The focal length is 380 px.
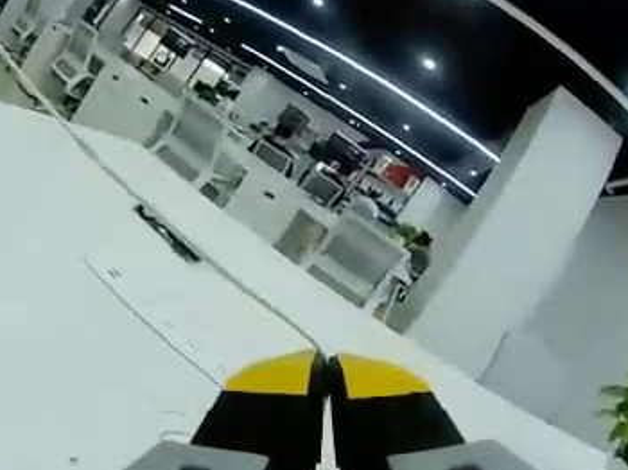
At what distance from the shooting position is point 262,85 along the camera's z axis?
4.34 metres

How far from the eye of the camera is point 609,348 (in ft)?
5.99

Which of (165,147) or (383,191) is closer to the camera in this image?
(165,147)

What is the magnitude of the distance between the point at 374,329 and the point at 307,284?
195 millimetres

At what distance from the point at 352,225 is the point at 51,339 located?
201.0 centimetres

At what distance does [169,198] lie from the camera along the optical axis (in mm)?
803

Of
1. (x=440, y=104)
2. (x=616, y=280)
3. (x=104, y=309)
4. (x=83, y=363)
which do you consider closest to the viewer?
(x=83, y=363)

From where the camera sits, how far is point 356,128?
429.1cm

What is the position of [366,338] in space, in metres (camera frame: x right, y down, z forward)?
(0.113, 0.226, 0.800)

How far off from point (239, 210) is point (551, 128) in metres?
2.35

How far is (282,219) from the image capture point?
2480 mm

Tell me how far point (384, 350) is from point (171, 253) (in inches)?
19.27

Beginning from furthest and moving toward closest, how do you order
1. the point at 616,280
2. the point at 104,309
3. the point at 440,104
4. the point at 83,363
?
1. the point at 440,104
2. the point at 616,280
3. the point at 104,309
4. the point at 83,363

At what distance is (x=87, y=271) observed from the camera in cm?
37.0

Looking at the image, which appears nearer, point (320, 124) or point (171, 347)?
point (171, 347)

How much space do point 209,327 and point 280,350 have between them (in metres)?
0.12

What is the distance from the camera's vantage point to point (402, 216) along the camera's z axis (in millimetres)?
4265

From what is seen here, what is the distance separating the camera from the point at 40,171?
465mm

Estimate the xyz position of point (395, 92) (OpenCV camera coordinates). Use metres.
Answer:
(0.947, -1.644, 4.096)

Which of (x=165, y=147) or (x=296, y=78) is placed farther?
(x=296, y=78)

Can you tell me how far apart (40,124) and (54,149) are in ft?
0.38

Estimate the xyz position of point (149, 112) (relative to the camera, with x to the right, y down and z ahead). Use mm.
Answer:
(-1273, -912, 2605)

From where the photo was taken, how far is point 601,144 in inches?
91.50
